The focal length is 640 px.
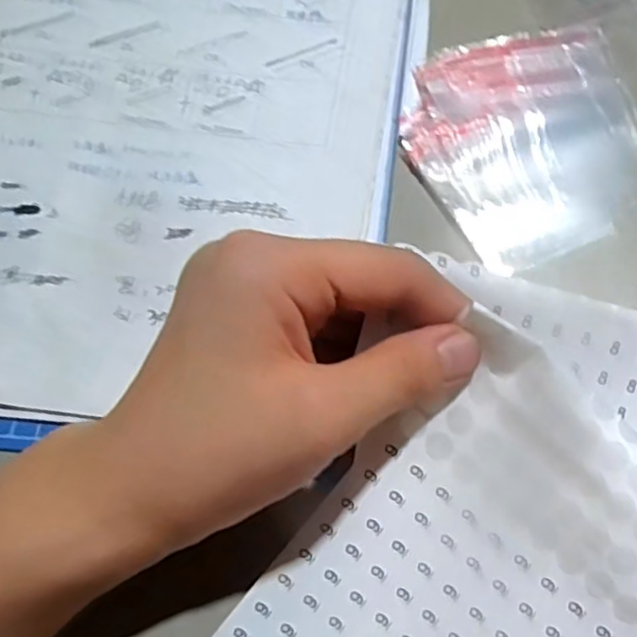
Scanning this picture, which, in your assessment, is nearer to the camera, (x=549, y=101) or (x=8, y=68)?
(x=549, y=101)

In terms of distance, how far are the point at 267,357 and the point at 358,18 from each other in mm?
205

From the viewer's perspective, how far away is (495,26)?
31.5 cm

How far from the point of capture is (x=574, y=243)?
26.8 cm

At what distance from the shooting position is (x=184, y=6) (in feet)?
1.10

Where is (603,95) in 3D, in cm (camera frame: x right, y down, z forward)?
(13.2, -9.9, 29.2)

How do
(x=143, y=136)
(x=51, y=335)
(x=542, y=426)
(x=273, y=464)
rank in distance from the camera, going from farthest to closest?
(x=143, y=136), (x=51, y=335), (x=542, y=426), (x=273, y=464)

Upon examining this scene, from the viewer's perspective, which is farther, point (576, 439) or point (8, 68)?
point (8, 68)

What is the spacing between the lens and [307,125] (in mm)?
303

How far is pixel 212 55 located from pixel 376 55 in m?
0.07

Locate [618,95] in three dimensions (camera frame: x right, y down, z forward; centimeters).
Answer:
(13.9, -10.0, 29.1)

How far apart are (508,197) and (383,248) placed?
10.1 centimetres

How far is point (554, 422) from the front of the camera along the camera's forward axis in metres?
0.20

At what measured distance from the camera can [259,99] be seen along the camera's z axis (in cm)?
31.2

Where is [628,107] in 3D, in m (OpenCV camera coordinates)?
(0.143, -0.094, 0.289)

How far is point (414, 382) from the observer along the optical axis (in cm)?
19.3

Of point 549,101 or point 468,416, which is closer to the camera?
point 468,416

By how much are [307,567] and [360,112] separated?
0.20m

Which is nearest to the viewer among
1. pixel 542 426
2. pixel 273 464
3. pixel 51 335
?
pixel 273 464

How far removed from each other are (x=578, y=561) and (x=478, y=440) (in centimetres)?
5.3

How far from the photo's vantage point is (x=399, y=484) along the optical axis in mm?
222

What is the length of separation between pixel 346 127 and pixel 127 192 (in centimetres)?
9.8

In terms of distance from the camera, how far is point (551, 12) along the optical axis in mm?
316
